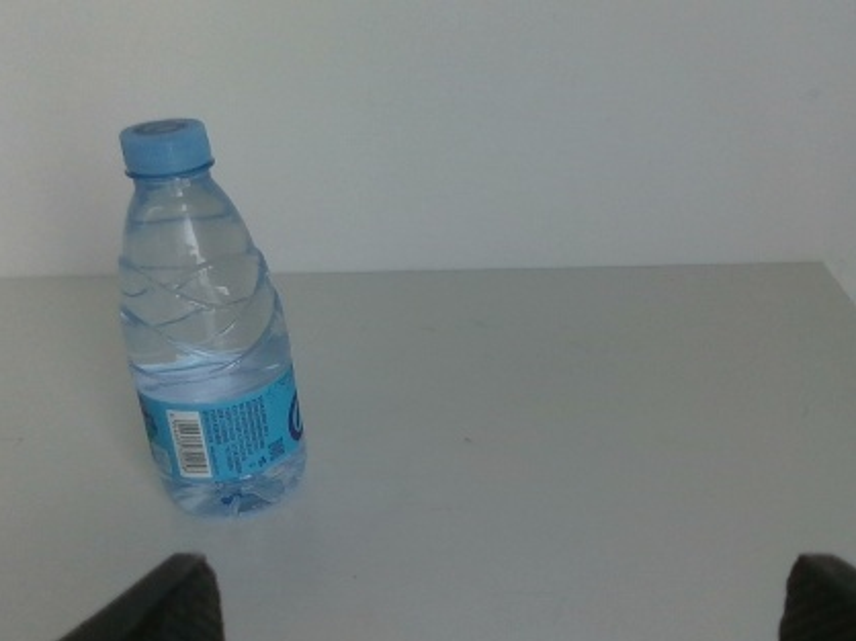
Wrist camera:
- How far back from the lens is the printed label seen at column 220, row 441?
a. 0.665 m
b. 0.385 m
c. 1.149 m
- b
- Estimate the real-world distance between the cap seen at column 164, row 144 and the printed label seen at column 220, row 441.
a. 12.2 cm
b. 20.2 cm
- a
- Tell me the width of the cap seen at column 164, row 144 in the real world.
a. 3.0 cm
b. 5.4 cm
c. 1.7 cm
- a
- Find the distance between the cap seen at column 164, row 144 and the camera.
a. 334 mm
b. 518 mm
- a
